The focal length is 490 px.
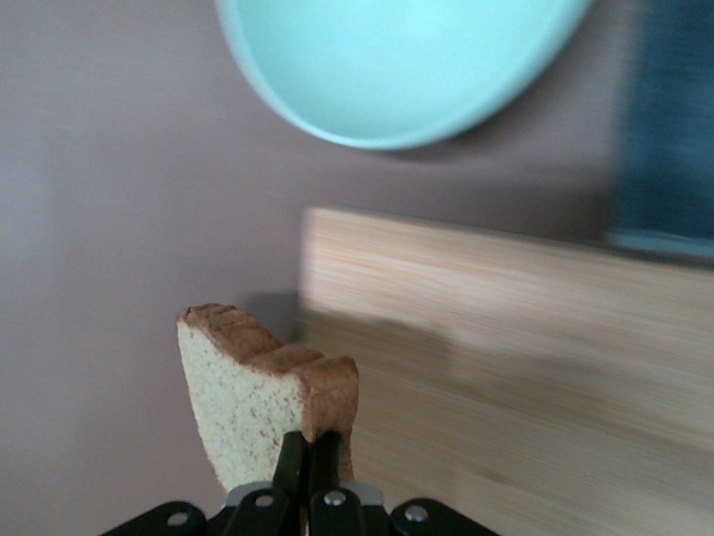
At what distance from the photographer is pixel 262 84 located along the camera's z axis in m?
0.19

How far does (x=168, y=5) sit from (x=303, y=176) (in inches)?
4.99

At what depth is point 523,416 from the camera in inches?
8.21

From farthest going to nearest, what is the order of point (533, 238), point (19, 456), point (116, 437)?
point (19, 456) → point (116, 437) → point (533, 238)

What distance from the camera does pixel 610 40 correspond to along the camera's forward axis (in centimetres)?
17.6

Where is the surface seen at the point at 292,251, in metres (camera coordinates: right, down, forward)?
(-0.035, -0.009, 0.264)

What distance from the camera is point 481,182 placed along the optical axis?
0.21 metres

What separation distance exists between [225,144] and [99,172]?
11.8 centimetres

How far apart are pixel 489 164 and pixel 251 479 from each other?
15.5cm

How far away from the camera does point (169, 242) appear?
0.31m

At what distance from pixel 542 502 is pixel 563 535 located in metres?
0.02

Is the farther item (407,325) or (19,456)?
(19,456)

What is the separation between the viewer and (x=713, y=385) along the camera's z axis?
0.17 metres

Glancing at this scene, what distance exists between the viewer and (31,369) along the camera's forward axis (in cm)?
43.8

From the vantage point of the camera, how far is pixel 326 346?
0.831ft

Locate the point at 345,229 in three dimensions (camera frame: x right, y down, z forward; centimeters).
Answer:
(-0.6, -1.8, 23.5)

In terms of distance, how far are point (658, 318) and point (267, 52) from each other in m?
0.18

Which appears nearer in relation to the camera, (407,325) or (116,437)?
(407,325)

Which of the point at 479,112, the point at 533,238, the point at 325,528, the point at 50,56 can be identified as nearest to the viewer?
the point at 325,528

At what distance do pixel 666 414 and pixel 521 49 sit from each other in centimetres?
14.1

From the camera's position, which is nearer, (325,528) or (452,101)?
(325,528)

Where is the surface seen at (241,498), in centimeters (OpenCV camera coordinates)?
(-2.8, 5.7, 11.9)

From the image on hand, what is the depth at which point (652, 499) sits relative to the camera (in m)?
0.19
